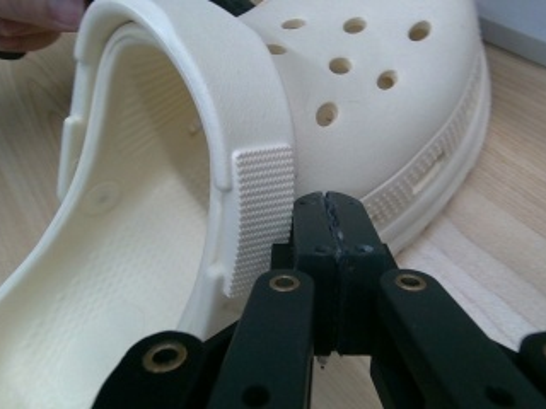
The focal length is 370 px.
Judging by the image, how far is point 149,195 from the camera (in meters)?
0.177

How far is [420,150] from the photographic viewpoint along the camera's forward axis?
0.124 metres

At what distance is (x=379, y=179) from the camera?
0.391 ft

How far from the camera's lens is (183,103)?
0.157 meters

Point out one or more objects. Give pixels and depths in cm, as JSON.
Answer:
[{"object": "heel strap", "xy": [261, 213], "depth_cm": 9.3}, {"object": "clog", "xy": [190, 171], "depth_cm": 17.4}]

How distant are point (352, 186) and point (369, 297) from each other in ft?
0.152

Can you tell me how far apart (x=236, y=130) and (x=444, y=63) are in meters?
0.089

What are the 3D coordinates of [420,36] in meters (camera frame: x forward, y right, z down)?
(0.147, 0.060, -0.069)

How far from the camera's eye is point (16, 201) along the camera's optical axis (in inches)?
9.23

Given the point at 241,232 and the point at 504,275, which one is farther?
the point at 504,275

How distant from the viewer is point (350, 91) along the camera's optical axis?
128mm

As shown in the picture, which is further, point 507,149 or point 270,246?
point 507,149

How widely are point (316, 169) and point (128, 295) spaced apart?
109mm

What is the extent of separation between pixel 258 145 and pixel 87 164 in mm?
94

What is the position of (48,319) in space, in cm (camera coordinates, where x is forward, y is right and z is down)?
(16.6, -9.8, 5.0)

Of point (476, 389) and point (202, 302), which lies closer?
point (476, 389)

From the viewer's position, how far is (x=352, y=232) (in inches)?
3.34

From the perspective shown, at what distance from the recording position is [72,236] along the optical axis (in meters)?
0.167
